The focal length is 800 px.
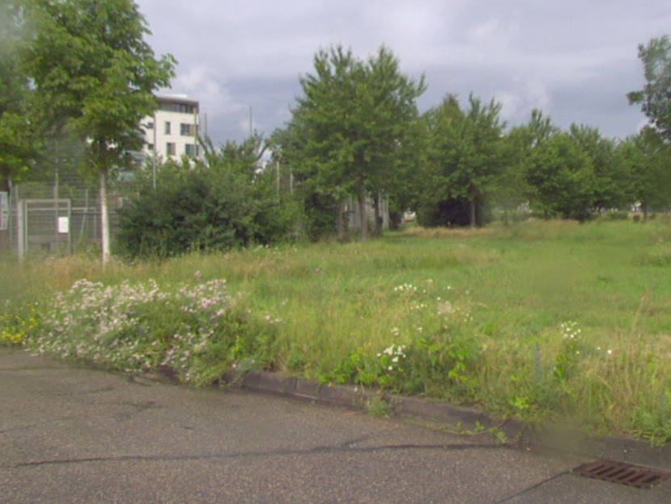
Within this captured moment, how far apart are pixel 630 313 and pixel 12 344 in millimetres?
7881

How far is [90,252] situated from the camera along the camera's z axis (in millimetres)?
19089

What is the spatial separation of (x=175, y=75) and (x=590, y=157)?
6320 centimetres

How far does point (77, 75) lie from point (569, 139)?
6388cm

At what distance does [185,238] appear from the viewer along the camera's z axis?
19.7m

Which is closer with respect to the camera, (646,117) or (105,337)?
(105,337)

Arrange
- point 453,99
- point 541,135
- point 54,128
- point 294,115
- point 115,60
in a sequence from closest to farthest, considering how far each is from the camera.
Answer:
point 115,60
point 54,128
point 294,115
point 453,99
point 541,135

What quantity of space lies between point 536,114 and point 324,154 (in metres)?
37.0

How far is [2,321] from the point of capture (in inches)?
432

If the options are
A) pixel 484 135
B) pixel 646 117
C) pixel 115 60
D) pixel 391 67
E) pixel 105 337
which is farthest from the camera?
pixel 484 135

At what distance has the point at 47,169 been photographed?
1109 inches

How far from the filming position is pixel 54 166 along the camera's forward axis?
2485 cm

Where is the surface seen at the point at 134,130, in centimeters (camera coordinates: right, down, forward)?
(-426, -251, 1697)

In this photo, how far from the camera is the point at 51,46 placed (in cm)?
1636

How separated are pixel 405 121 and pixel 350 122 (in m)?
2.84

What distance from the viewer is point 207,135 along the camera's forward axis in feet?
120

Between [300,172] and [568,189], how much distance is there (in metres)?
35.6

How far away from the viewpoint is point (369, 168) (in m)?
38.1

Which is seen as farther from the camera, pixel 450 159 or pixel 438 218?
pixel 438 218

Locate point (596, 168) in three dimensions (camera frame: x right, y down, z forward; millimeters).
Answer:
(24291, -7598, 73989)

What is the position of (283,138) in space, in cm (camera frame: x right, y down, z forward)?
(-267, -581, 4186)

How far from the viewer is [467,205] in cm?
5823
